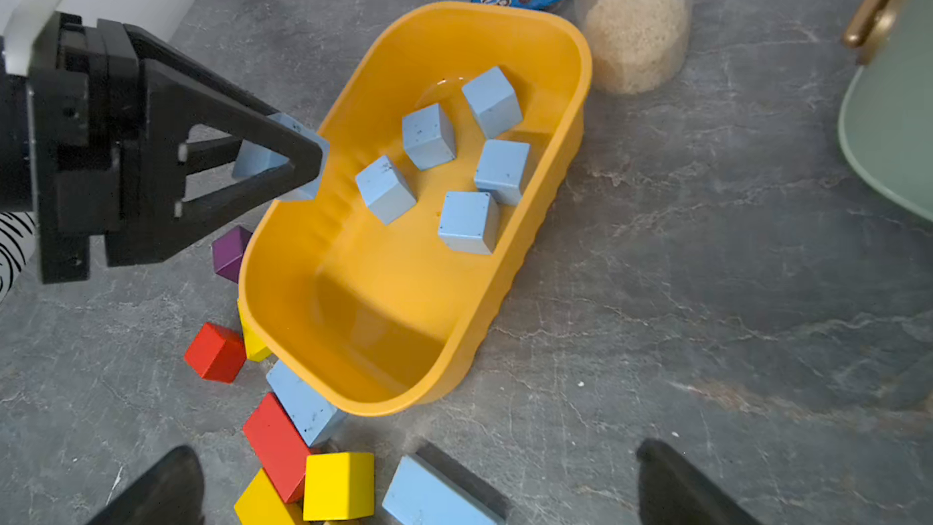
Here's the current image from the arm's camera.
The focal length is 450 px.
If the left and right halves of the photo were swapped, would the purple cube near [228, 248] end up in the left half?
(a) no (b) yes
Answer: (a) no
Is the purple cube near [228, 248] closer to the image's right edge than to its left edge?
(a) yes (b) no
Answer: (b) no
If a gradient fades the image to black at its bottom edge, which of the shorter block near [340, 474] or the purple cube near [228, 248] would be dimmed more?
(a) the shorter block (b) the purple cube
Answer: (a) the shorter block
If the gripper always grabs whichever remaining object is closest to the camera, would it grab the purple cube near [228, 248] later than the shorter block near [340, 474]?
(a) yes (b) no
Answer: (a) yes
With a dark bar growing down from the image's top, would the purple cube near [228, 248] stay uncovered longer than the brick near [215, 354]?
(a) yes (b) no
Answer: (b) no
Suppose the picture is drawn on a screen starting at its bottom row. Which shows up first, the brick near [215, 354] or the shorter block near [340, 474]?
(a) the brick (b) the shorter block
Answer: (b) the shorter block
